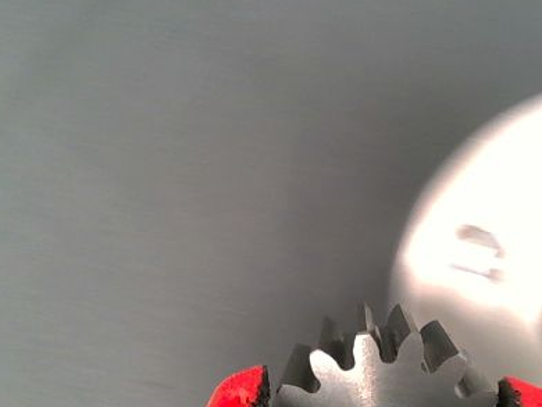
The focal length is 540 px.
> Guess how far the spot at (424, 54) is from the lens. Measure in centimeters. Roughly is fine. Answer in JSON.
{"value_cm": 16}
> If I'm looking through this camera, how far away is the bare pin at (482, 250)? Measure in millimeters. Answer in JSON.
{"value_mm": 153}
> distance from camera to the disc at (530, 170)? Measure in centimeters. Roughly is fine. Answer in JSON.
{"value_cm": 15}
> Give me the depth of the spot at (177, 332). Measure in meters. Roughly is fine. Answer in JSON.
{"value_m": 0.17}
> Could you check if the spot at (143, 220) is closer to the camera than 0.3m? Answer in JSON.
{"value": true}
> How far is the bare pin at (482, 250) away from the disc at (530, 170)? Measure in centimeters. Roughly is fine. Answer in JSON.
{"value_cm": 3}
